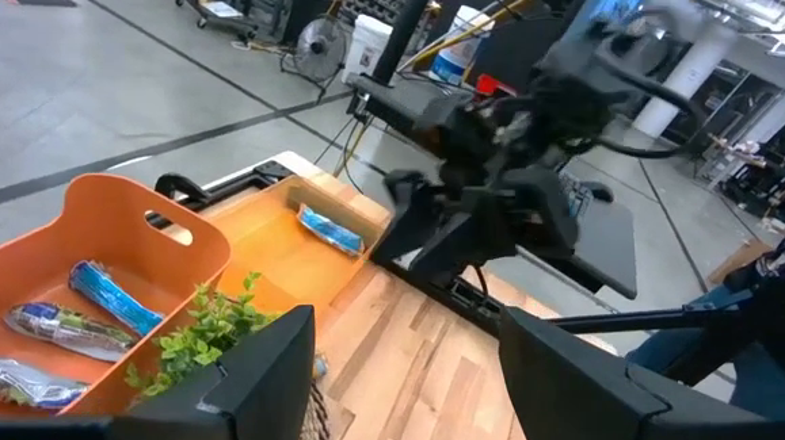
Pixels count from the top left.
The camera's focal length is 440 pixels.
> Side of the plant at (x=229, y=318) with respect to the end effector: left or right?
Left.
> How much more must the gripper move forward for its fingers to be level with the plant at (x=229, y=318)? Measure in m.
0.208 m.
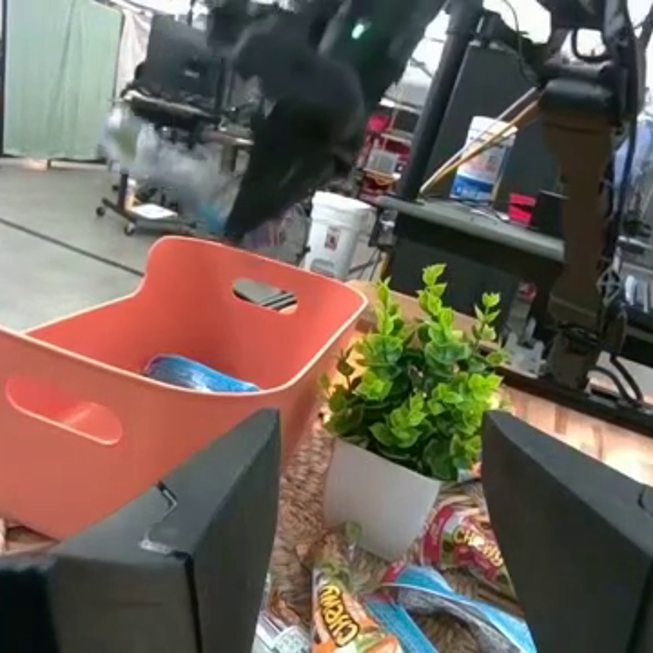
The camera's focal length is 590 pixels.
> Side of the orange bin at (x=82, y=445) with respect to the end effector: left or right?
Left.
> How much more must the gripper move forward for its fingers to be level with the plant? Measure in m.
0.186 m.
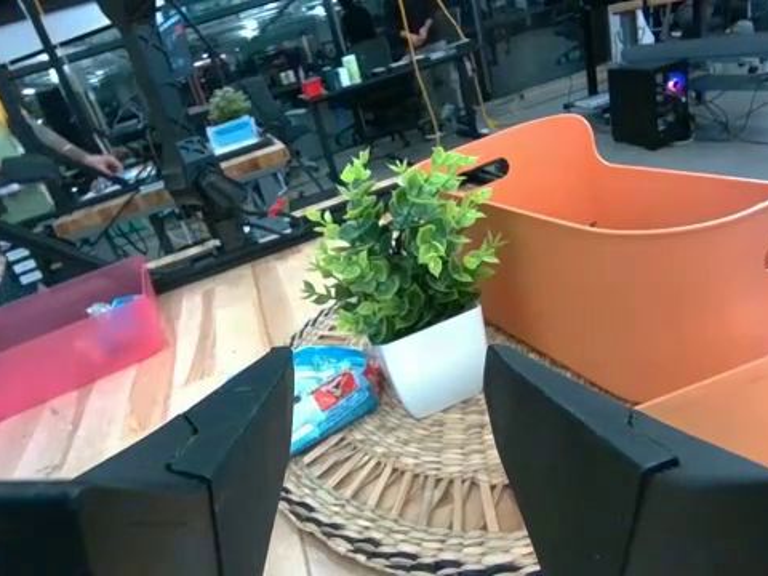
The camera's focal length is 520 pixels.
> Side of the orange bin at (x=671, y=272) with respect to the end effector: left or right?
Right.
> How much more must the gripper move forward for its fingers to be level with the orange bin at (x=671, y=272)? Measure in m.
0.126 m.
